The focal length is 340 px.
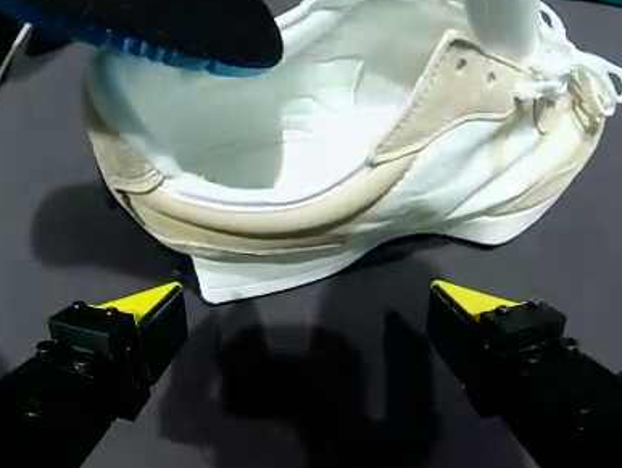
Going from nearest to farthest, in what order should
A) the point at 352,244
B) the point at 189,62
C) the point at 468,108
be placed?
the point at 189,62 < the point at 468,108 < the point at 352,244

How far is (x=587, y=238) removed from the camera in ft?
0.554

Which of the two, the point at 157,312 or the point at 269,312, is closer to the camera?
the point at 157,312

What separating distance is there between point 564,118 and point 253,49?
0.156 m

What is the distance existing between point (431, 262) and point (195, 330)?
127 mm

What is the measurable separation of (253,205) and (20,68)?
409 mm

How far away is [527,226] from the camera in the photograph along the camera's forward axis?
6.60 inches

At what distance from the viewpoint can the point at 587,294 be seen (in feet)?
0.517

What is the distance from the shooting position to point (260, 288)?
16.3cm

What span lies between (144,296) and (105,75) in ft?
0.224

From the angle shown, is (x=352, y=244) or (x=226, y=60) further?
(x=352, y=244)

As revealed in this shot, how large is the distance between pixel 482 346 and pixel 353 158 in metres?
0.064

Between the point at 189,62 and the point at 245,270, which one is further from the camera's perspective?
the point at 245,270

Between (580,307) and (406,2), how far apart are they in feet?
0.636

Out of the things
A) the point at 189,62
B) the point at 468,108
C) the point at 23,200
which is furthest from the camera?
the point at 23,200

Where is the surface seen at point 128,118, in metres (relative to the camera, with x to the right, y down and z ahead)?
(-0.049, -0.029, 0.078)

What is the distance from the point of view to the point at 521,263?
0.554ft

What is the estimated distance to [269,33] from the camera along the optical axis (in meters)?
0.098

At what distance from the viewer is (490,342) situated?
78mm

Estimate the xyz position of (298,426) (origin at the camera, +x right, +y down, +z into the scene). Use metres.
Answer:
(-0.005, 0.096, 0.150)

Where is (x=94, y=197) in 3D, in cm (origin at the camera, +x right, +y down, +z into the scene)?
(-14.6, -1.8, 19.7)

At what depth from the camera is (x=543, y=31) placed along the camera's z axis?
0.100 metres

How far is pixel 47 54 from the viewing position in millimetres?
263
